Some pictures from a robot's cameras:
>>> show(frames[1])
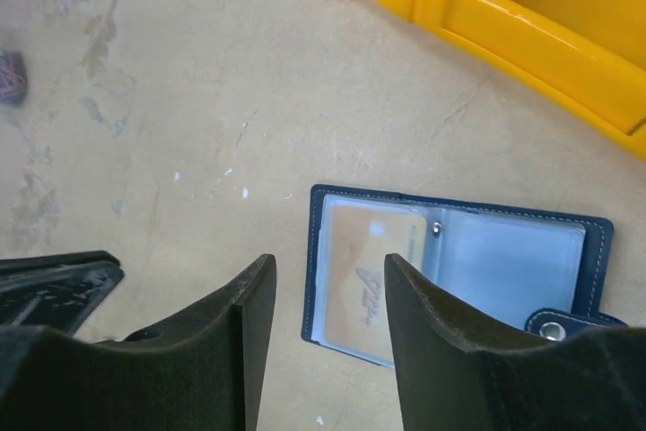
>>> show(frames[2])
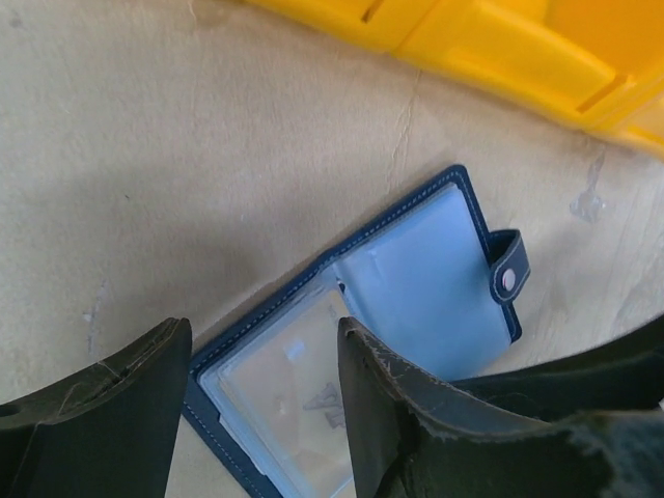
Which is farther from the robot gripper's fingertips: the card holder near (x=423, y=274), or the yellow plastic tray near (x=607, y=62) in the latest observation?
the yellow plastic tray

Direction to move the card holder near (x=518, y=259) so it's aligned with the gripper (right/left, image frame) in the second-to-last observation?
left

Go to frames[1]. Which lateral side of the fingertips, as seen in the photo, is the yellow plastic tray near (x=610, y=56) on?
right

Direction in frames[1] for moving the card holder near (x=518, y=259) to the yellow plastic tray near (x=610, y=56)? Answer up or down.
up

